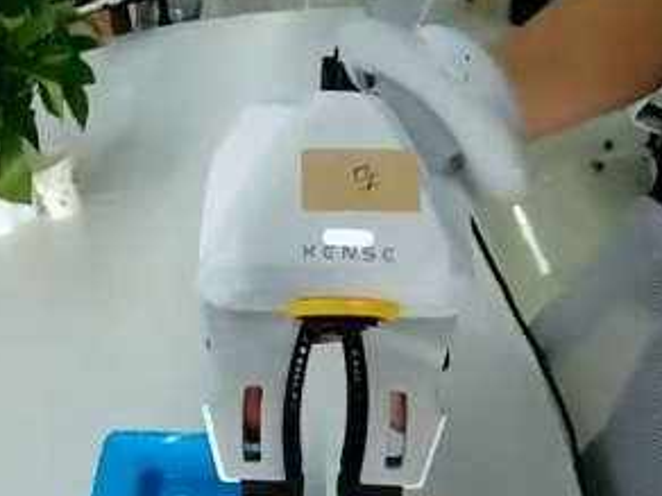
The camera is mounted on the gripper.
In terms of distance from the camera, does the spot at pixel (236,248) exceed the spot at pixel (139,363)? Answer in JSON.
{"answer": false}
Could you estimate how far the spot at pixel (257,460) is from the camera (m)? Answer in JSON.
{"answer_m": 0.150}
Camera-to-spot at pixel (481,14) range (m)? Answer in JSON.
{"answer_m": 4.438}
What distance is the spot at pixel (545,374) from the camera at (m)? Answer in JSON.
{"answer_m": 0.371}
